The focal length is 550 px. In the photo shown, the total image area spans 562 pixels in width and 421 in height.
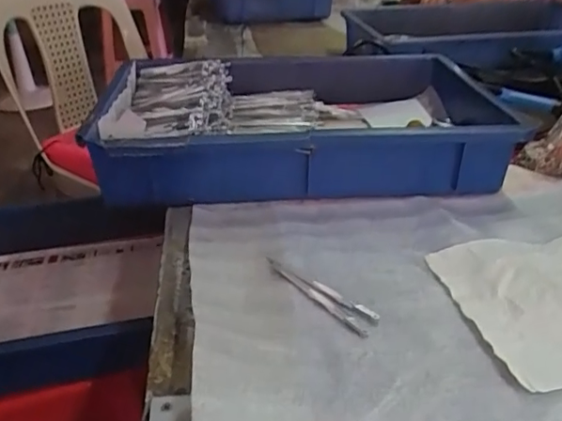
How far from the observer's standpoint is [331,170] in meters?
0.524

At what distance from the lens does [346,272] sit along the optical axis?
444 millimetres

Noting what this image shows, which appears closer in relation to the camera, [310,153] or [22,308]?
[310,153]

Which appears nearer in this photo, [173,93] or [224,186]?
[224,186]

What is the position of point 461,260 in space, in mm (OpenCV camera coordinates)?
(145, 40, 437)

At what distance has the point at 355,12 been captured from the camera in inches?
43.29

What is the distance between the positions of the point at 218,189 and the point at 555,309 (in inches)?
11.89

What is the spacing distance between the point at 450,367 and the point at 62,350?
374mm

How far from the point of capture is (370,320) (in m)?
0.390

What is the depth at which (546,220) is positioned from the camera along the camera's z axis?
48.9 centimetres

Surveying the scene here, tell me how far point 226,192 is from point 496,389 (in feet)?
0.967

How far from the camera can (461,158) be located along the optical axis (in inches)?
20.46

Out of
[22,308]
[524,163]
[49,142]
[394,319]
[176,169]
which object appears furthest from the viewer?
[49,142]

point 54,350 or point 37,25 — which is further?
point 37,25

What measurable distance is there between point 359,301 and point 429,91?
0.405 m

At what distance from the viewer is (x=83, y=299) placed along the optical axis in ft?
2.179

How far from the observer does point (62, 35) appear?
4.468 ft

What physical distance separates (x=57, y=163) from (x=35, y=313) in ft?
2.122

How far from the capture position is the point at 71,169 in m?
1.184

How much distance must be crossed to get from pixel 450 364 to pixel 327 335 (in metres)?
0.082

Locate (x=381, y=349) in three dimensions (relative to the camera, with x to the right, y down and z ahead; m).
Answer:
(0.067, 0.093, 0.366)

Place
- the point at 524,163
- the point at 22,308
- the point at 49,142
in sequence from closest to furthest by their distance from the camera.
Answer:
the point at 524,163 → the point at 22,308 → the point at 49,142

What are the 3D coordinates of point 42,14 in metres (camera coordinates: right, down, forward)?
(-0.575, -0.473, 1.321)
